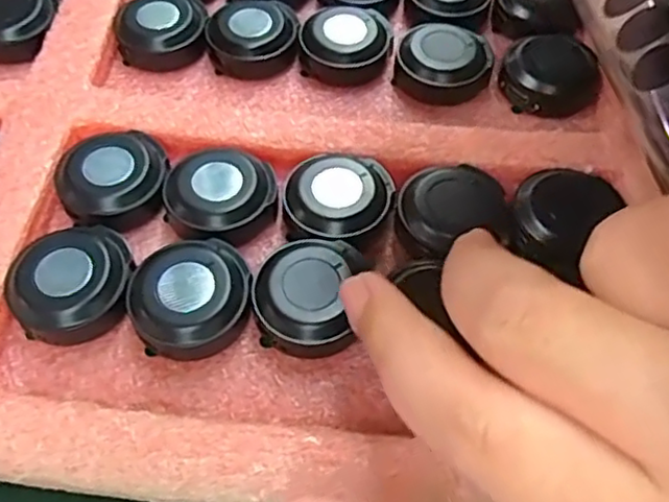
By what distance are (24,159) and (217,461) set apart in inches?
4.12

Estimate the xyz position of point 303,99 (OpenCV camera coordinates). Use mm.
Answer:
(-10, -49, 220)

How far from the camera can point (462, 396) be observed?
0.12 metres

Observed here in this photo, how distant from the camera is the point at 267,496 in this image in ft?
0.47

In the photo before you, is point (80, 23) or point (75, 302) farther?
point (80, 23)

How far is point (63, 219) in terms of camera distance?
19.4cm

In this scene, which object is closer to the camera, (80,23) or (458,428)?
(458,428)

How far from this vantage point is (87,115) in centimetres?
20.1

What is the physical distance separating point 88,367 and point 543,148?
0.14 m

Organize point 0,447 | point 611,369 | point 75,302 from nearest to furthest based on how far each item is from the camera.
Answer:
1. point 611,369
2. point 0,447
3. point 75,302

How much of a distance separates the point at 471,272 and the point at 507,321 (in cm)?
1.6

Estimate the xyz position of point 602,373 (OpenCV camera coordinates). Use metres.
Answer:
(0.041, 0.019, 0.105)

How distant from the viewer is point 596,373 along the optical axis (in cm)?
10.6

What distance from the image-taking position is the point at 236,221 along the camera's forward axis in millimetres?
185

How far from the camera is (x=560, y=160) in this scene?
0.640 ft

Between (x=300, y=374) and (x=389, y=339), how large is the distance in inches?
1.66

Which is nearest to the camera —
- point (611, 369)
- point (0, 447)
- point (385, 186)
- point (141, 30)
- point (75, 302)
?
point (611, 369)

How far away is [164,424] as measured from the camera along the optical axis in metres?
0.15

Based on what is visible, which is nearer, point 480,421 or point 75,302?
point 480,421

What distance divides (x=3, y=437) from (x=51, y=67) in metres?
0.12

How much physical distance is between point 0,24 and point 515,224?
0.17m

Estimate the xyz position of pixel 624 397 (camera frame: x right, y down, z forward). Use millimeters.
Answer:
(44, 22, 104)

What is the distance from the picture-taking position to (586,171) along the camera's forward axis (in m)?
0.19
